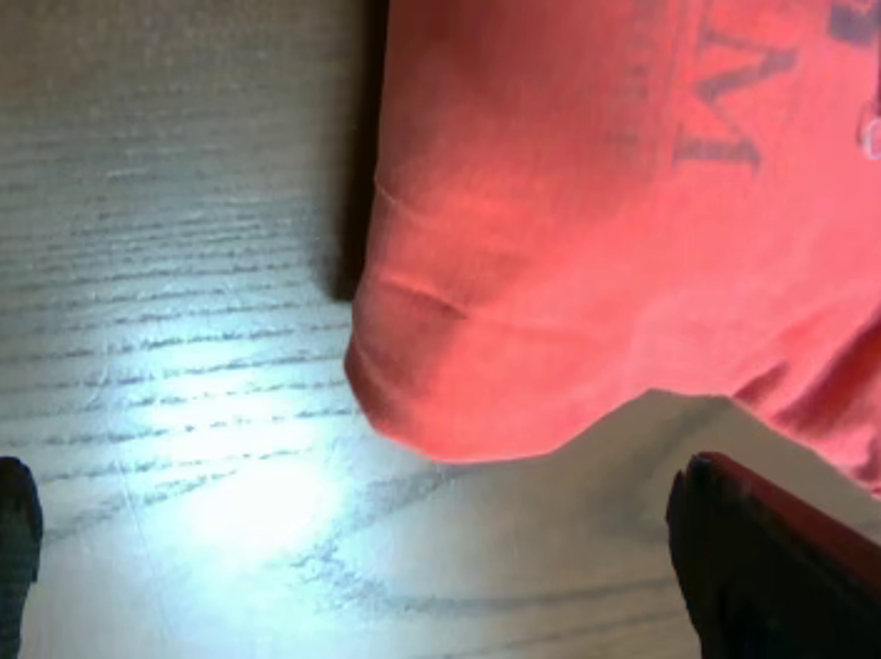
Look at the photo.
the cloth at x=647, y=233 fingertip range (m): 0.09
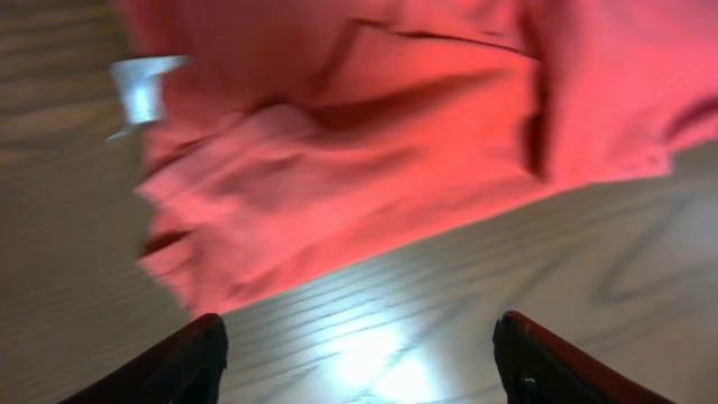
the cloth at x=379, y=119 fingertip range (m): 0.13
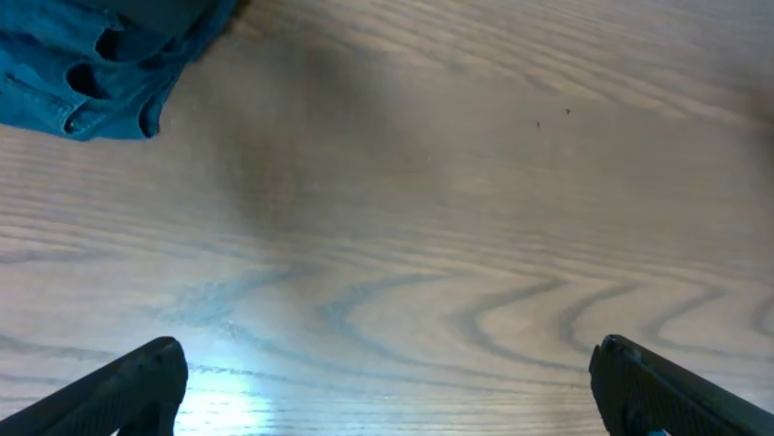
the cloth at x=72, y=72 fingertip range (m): 0.29
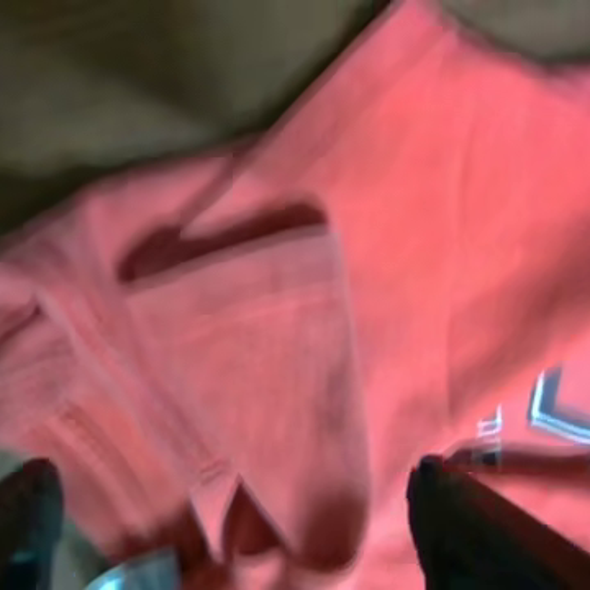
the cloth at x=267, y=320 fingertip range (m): 0.08
